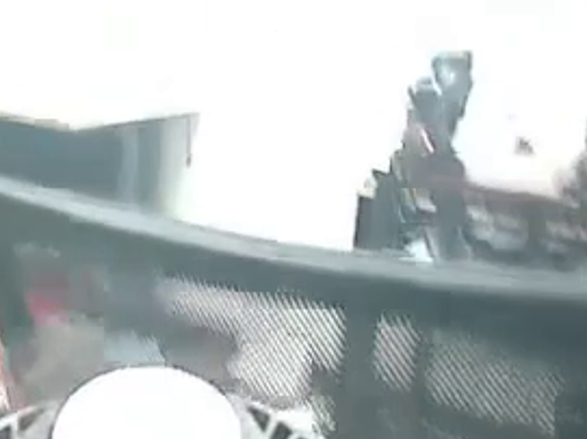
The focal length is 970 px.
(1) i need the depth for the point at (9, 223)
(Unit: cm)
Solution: 60.9
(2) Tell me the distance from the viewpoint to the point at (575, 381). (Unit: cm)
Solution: 52.8
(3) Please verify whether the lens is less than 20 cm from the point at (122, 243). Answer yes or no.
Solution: no
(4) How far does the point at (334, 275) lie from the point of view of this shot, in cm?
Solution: 53.3
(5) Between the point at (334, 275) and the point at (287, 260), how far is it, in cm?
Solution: 2.7
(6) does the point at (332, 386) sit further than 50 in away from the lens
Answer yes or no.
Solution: no
